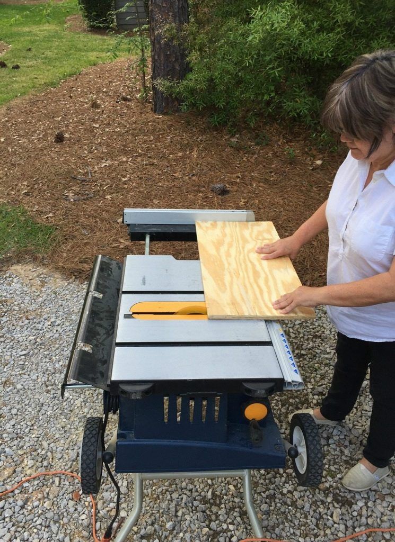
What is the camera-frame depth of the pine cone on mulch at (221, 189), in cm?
457.4
